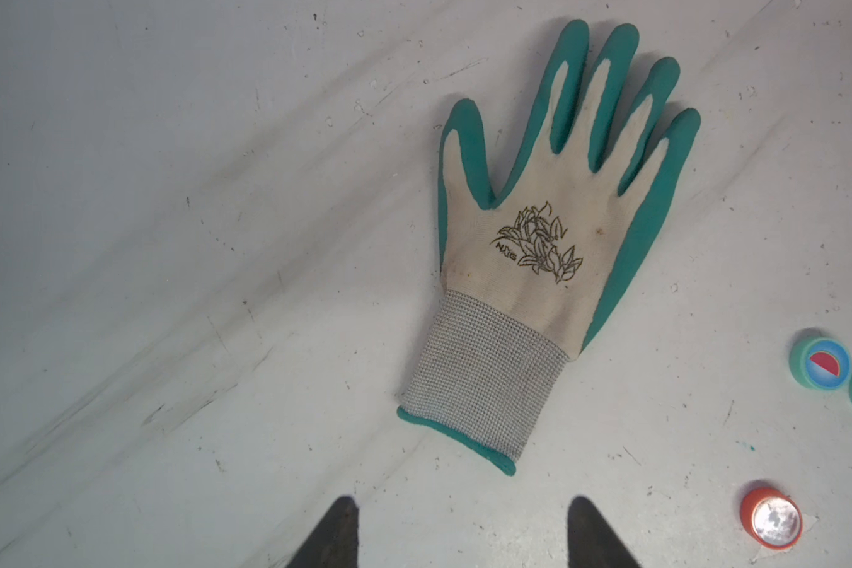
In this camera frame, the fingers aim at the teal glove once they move up.
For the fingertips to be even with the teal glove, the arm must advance 156 millimetres.
